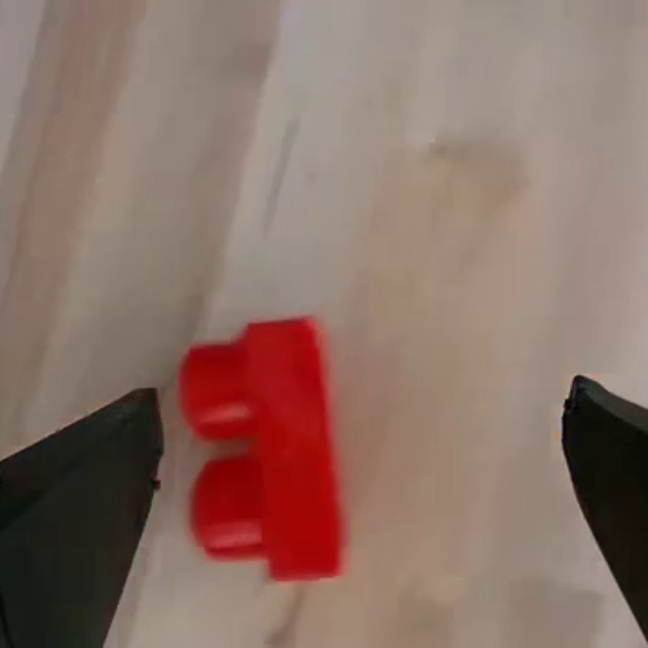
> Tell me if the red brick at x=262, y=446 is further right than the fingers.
no
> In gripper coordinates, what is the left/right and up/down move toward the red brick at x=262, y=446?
left by 2.5 cm; down by 2.9 cm
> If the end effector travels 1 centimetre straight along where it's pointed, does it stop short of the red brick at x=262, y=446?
yes
